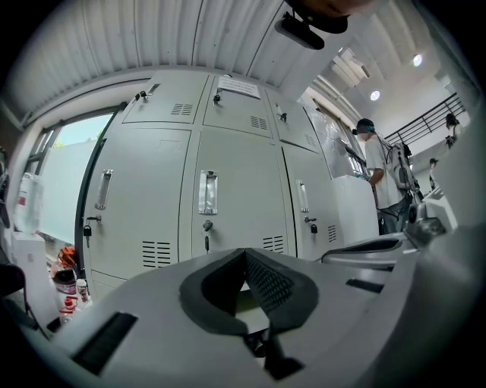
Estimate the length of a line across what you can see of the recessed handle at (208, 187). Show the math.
Real size ≈ 10.8 cm
Edges: (208, 170), (208, 214)
Size in the image = 214 − 170 = 44 px
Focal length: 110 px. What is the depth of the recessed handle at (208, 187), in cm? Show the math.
Distance = focal length × real size / size in the image = 110 × 10.8 / 44 = 27.0 cm
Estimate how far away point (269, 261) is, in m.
0.076
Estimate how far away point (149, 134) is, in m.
0.257
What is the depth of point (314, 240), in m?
0.330
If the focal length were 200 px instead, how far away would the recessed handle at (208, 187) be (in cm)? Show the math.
Distance = focal length × real size / size in the image = 200 × 10.8 / 44 = 49.1 cm
